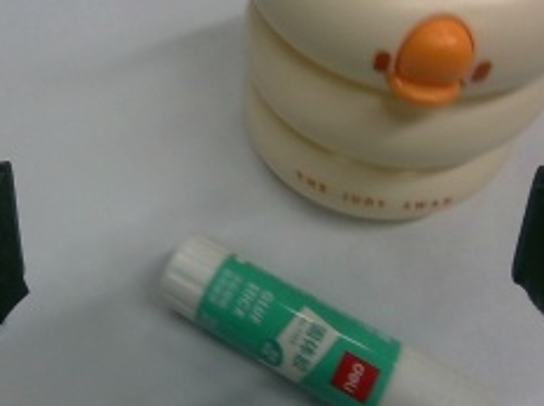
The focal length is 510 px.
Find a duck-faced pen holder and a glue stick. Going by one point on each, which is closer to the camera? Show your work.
Duck-faced pen holder: at (435, 47), depth ~ 11.3 cm
Glue stick: at (323, 351), depth ~ 14.0 cm
Compare the depths: 11.3 < 14.0
Answer: duck-faced pen holder
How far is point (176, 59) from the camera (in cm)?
24.1
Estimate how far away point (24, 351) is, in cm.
16.8
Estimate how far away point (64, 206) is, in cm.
19.9
